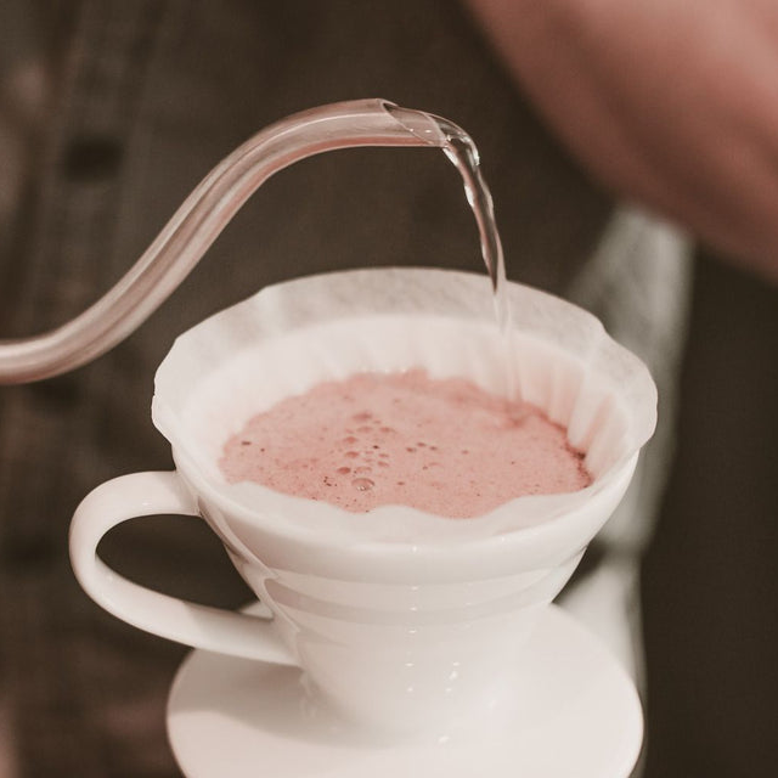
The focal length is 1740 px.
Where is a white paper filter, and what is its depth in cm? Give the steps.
Pixel: (399, 343)
Edges: (156, 376), (653, 383)
Apparent size = sqrt((653 - 156)^2 + (383 - 376)^2) = 497 px
Real size ≈ 12.1 cm
Depth = focal length * real size / apparent size = 1740 * 12.1 / 497 = 42.4 cm
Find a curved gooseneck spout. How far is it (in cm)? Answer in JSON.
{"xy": [159, 254], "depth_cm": 39.7}
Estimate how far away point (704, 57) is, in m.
0.556
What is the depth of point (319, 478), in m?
0.399
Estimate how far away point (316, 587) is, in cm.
36.9
